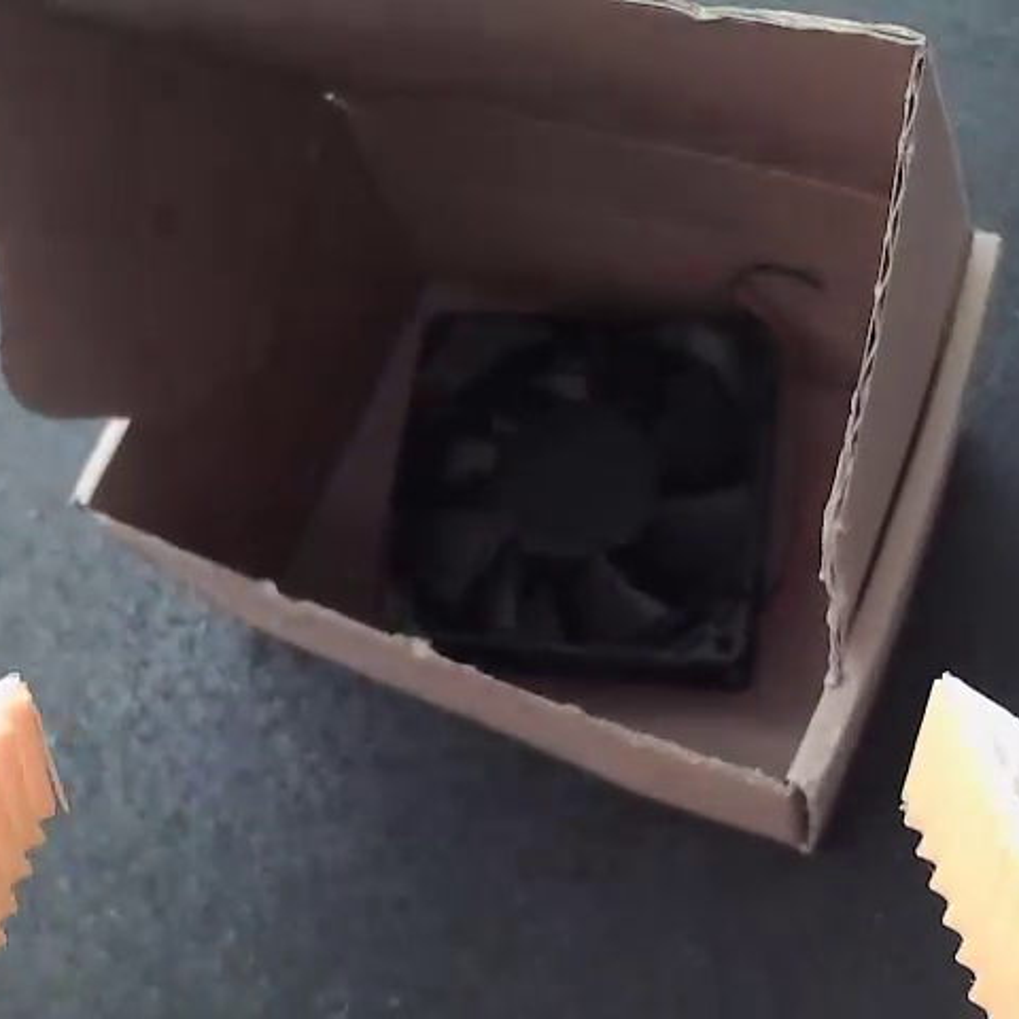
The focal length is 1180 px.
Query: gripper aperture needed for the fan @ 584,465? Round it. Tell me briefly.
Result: The fan @ 584,465: about 0.10 m.
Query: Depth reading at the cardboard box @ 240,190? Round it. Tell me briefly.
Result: Looks like 0.27 m.
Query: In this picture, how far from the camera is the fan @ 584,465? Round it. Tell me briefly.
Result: Somewhere near 0.29 m.
